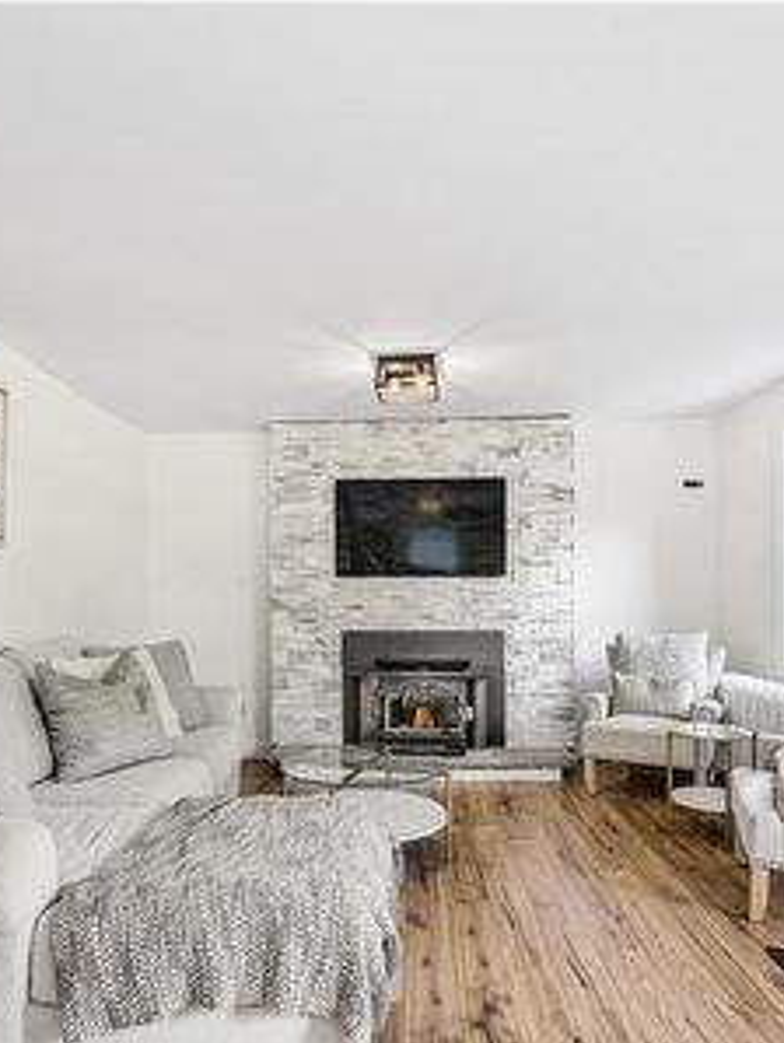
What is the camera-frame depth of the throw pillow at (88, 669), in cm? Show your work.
Edges: (49, 662), (118, 660)
True size parallel to the image plane ≈ 29.9 cm
Size in pixels = √((118 - 49)² + (662 - 660)²) = 69 px
Focal length ≈ 760 px
Distance = focal length · true size / size in pixels = 760 · 29.9 / 69 = 329.3 cm
